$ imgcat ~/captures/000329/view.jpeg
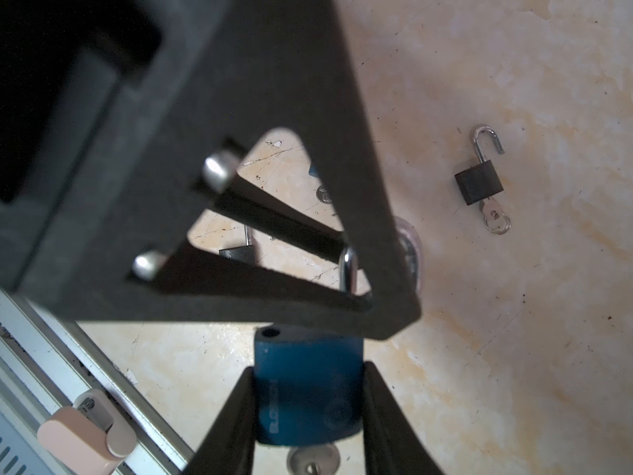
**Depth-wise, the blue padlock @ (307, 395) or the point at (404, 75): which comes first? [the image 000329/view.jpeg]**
blue padlock @ (307, 395)

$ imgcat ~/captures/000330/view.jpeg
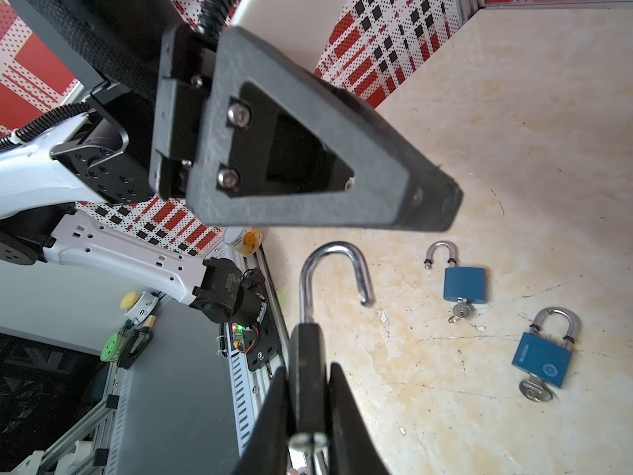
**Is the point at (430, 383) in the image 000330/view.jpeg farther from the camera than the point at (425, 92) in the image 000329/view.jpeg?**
yes

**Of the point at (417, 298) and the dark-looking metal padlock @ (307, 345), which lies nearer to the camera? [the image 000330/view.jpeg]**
dark-looking metal padlock @ (307, 345)

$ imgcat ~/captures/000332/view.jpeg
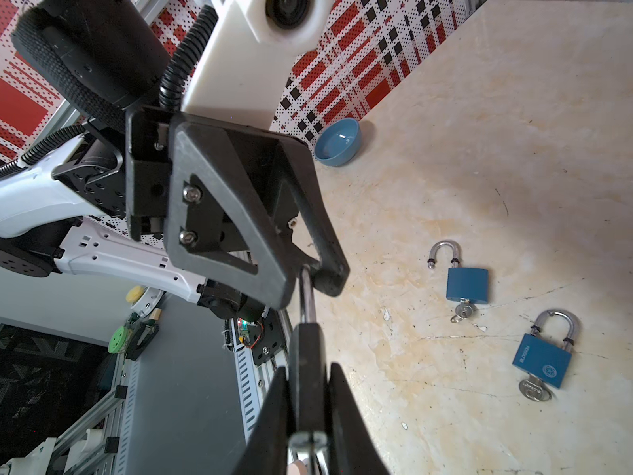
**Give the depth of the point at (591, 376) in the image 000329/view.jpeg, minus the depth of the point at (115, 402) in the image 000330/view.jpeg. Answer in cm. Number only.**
-40.4

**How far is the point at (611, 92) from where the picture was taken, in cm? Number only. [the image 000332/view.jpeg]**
37.1

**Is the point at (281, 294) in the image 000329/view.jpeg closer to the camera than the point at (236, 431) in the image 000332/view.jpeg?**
yes

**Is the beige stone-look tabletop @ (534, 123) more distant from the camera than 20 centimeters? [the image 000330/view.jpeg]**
yes

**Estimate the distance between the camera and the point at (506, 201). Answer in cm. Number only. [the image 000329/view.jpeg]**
24.9

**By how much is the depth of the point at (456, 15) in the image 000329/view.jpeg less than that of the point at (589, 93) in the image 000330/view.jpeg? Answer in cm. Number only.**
12.5

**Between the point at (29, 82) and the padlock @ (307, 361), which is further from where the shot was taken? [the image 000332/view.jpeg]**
point at (29, 82)

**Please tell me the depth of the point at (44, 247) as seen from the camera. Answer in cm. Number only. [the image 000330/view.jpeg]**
31.6

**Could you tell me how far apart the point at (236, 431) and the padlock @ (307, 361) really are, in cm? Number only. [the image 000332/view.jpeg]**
46.4

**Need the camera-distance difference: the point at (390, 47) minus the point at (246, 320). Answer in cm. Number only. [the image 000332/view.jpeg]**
15.0

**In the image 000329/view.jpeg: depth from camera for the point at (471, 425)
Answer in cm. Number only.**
23.7

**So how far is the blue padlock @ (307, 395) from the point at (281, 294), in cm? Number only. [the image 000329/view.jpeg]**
3.8

